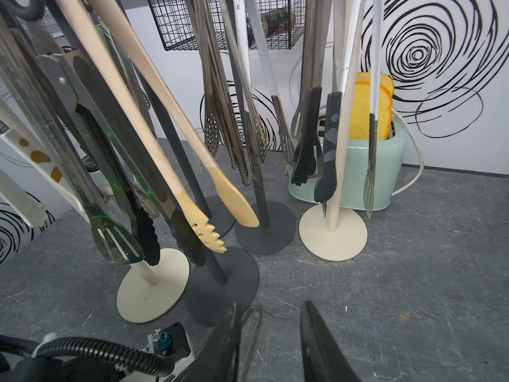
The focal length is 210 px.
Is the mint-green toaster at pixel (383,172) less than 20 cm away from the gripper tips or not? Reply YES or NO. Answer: NO
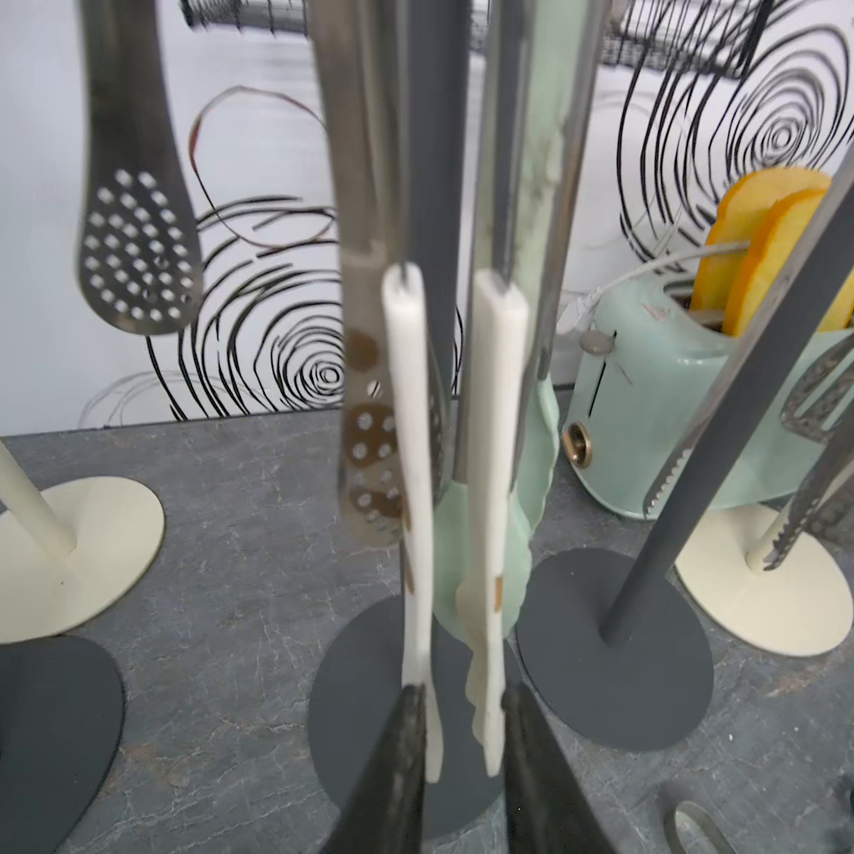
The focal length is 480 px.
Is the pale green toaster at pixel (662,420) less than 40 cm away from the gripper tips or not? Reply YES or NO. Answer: YES
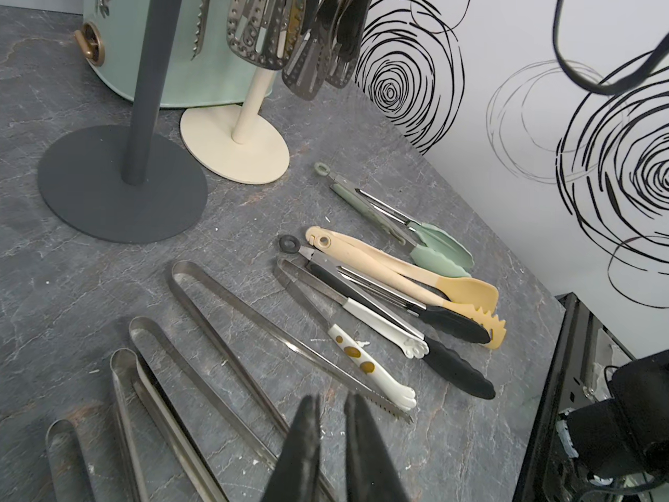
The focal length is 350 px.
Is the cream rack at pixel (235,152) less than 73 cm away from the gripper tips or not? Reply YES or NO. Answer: YES
